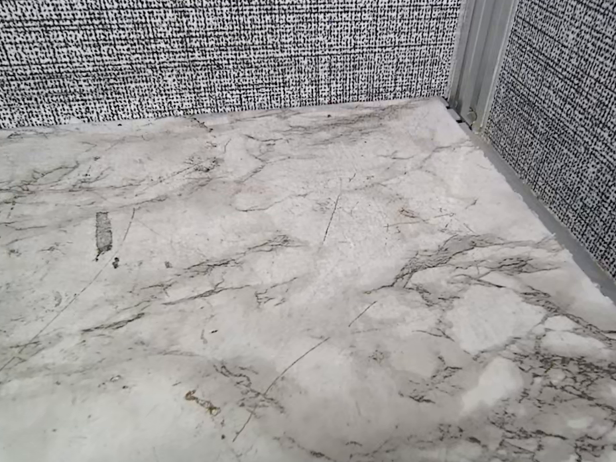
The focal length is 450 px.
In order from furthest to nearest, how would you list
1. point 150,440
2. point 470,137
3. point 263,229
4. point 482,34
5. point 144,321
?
point 482,34, point 470,137, point 263,229, point 144,321, point 150,440

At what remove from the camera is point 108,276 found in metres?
0.265

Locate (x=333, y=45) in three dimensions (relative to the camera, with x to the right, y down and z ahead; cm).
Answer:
(2.6, -16.4, 44.6)

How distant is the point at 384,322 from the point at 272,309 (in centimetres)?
6.1

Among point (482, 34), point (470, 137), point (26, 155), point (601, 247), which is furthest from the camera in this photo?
point (482, 34)

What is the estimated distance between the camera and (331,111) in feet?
1.386

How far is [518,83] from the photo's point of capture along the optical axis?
42.3 cm

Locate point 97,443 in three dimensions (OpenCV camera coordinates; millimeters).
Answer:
(-89, 85, 190)

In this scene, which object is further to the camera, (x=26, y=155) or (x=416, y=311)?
(x=26, y=155)

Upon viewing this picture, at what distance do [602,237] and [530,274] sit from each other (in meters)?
0.118

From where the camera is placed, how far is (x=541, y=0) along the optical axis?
38.3 centimetres

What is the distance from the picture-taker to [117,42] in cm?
41.7

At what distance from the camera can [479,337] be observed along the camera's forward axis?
0.740ft

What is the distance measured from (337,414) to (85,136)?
308 mm

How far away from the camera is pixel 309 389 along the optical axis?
0.205m

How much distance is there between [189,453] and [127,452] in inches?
1.01

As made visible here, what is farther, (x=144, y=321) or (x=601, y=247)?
(x=601, y=247)

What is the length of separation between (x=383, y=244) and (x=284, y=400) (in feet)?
0.393

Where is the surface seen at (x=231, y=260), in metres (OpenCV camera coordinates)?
(-0.045, 0.018, 0.273)

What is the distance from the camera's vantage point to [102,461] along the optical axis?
0.183 metres

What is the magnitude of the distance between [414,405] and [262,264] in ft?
0.392

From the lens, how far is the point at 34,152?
37.0cm

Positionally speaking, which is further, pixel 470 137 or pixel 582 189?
pixel 470 137
